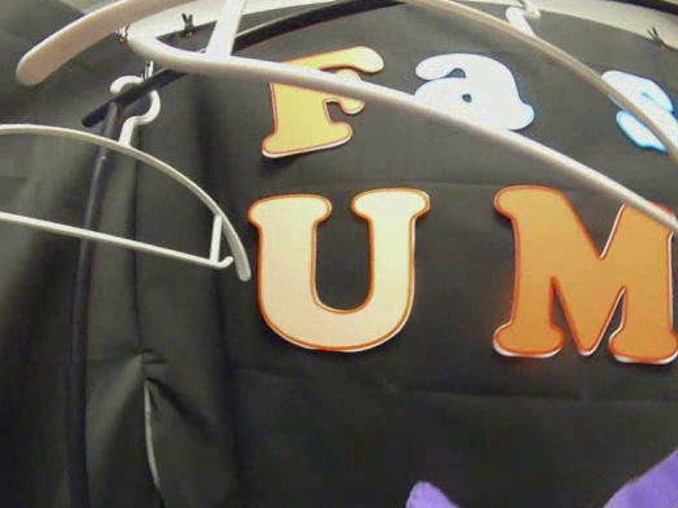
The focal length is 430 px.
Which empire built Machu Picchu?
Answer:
The Inca Empire
Tell me the distance from the camera to the black upright pole at pixel column 77, row 385. Measure in m. Return JSON.
Answer:
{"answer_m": 0.254}
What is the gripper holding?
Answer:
Nothing that can be seen
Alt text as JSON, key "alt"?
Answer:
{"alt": "White hangers on a black rack in front of a dark backdrop with large colorful letters"}
Tell me which of the spot at pixel column 580, row 410 and the spot at pixel column 366, row 80 is more distant from the lens. Return JSON.
Answer:
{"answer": "spot at pixel column 366, row 80"}
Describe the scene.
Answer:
White hangers hang from a black clothes rack in front of a dark fabric backdrop. Large decorative letters in orange, cream and pale blue are fixed to the backdrop. Two purple shapes, probably gripper tips, poke in at the bottom edge.
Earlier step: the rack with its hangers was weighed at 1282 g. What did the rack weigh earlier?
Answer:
The rack weighed 1282 g with its hangers.
Depth estimate for the spot at pixel column 171, row 154, please. Measure in m. Return JSON.
Answer:
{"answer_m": 0.836}
